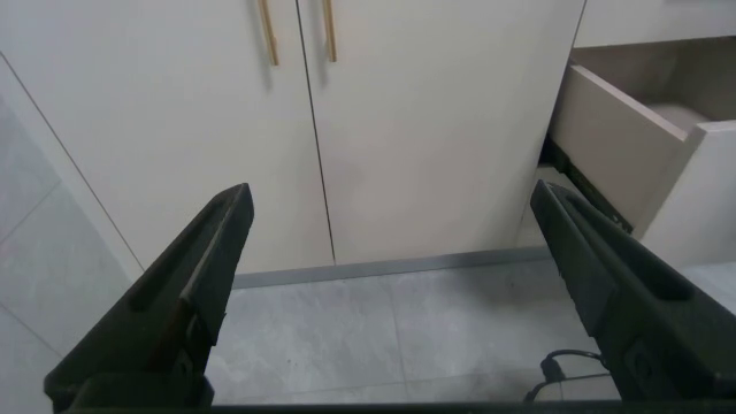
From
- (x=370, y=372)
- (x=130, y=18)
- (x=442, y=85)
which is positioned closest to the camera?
(x=130, y=18)

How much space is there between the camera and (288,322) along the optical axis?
87.4 centimetres

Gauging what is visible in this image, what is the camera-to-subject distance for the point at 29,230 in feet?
1.809

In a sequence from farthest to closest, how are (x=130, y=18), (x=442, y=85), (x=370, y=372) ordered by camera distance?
1. (x=370, y=372)
2. (x=442, y=85)
3. (x=130, y=18)

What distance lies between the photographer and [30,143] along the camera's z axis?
0.565 m

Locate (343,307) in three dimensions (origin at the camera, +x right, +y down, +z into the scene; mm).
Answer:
(-60, 227, 901)

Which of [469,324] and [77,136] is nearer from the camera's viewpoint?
[77,136]

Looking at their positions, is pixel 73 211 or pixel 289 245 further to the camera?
pixel 289 245

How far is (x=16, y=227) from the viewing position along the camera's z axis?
0.530 m

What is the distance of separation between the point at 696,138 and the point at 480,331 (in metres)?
0.570

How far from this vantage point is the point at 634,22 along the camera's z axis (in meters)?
0.572

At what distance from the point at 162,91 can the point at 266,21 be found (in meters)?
0.200

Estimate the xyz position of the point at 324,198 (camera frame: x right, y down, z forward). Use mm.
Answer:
(-85, -30, 733)

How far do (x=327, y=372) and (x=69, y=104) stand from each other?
661 millimetres

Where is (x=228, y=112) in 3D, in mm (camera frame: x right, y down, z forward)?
(-224, -163, 592)

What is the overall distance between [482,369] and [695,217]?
47.5 centimetres

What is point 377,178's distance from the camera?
2.345ft

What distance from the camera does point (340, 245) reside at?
828 mm

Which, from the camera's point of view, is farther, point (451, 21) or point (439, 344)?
point (439, 344)

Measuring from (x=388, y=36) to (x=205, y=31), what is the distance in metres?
0.259

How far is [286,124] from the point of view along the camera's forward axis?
0.620 meters

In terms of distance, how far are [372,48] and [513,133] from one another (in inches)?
12.04

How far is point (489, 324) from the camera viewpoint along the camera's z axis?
2.801ft
